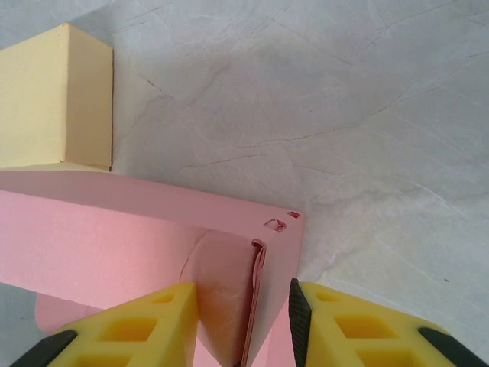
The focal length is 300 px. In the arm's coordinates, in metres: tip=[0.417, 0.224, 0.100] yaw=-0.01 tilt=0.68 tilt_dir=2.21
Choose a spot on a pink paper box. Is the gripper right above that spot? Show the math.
Pink paper box: pixel (94, 241)
Going straight down, the gripper lands at: (245, 297)
Offset right in the image ≈ -0.054 m
Offset up in the image ≈ 0.016 m
Image right, in the arm's axes = (cos(yaw), sin(yaw)) = (cos(-0.01), sin(-0.01)) = (1.000, -0.010)
Image up, in the arm's axes = (-sin(yaw), cos(yaw)) = (0.010, 1.000)
Move = offset right × image right + offset up × image up = -0.054 × (1.000, -0.010) + 0.016 × (0.010, 1.000) = (-0.054, 0.017) m
Target = tip + move = (0.417, 0.224) + (-0.054, 0.017) = (0.363, 0.241) m
Distance to move = √((-0.054)² + 0.017²) = 0.057 m
Lined up (within 0.02 m)? 0.057 ≥ 0.02, so no
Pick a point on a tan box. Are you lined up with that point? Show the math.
Tan box: pixel (56, 73)
Going straight down, the gripper lands at: (245, 297)
Offset right in the image ≈ -0.174 m
Offset up in the image ≈ 0.127 m
Image right, in the arm's axes = (cos(yaw), sin(yaw)) = (cos(-0.01), sin(-0.01)) = (1.000, -0.010)
Image up, in the arm's axes = (-sin(yaw), cos(yaw)) = (0.010, 1.000)
Move = offset right × image right + offset up × image up = -0.174 × (1.000, -0.010) + 0.127 × (0.010, 1.000) = (-0.173, 0.129) m
Target = tip + move = (0.417, 0.224) + (-0.173, 0.129) = (0.244, 0.353) m
Distance to move = √((-0.173)² + 0.129²) = 0.216 m
Lined up (within 0.02 m)? 0.216 ≥ 0.02, so no
